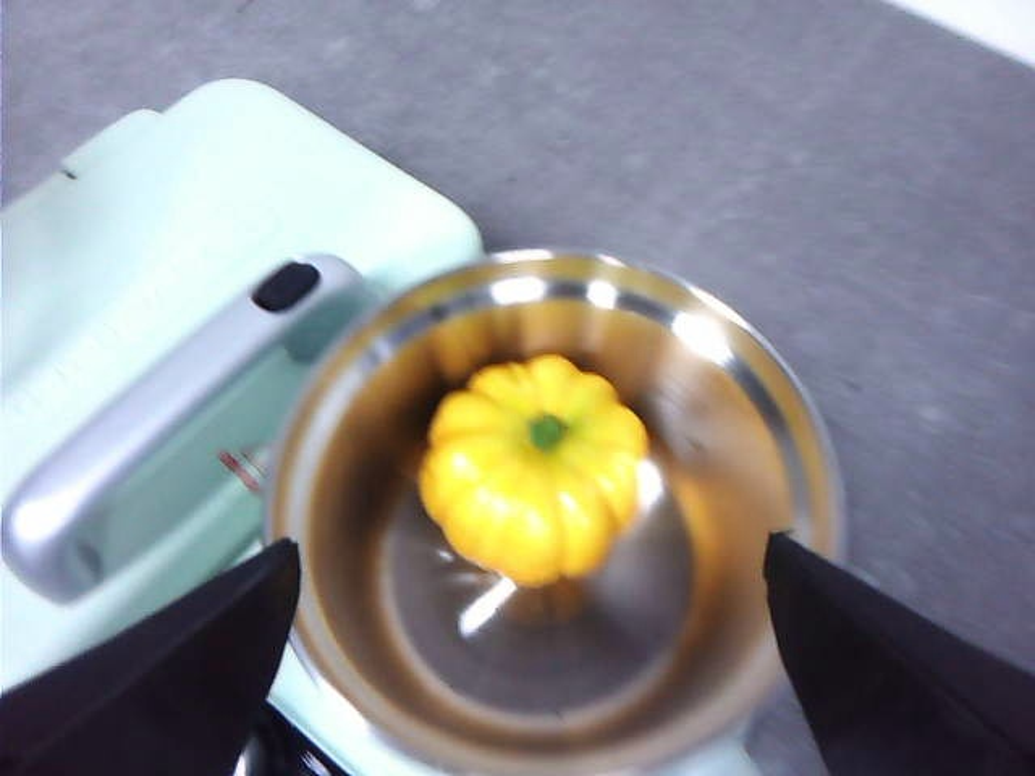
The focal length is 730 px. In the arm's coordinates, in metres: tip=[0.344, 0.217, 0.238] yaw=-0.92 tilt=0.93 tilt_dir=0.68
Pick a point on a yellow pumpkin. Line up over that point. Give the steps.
Yellow pumpkin: pixel (537, 448)
Spot straight below the gripper: (541, 691)
Offset right in the image ≈ -0.001 m
Offset up in the image ≈ 0.070 m
Image right, in the arm's axes = (cos(yaw), sin(yaw)) = (cos(-0.92), sin(-0.92)) = (0.606, -0.796)
Image up, in the arm's axes = (-sin(yaw), cos(yaw)) = (0.796, 0.606)
Move = offset right × image right + offset up × image up = -0.001 × (0.606, -0.796) + 0.070 × (0.796, 0.606) = (0.055, 0.043) m
Goal = tip + move = (0.344, 0.217) + (0.055, 0.043) = (0.399, 0.260) m
Length of the move = √(0.055² + 0.043²) = 0.070 m
Lined up already (within 0.02 m)? 0.070 ≥ 0.02, so no
